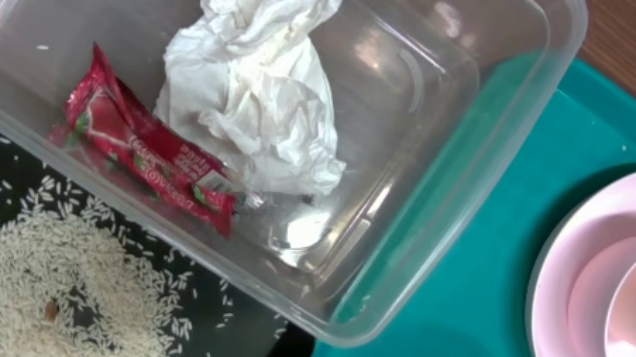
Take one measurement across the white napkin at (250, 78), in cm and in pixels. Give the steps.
Real span ≈ 9.1 cm
Edge pixels: (167, 71), (327, 86)
Span in the image = √((327 − 167)² + (86 − 71)²) = 161 px
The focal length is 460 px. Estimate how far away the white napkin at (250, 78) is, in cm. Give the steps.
Distance from the camera = focal length × real span / span in the image = 460 × 9.1 / 161 = 26.0 cm
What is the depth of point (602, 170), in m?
0.306
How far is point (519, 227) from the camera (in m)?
0.305
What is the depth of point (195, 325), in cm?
29.7
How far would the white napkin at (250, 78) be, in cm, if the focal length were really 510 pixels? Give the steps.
Distance from the camera = focal length × real span / span in the image = 510 × 9.1 / 161 = 28.8 cm
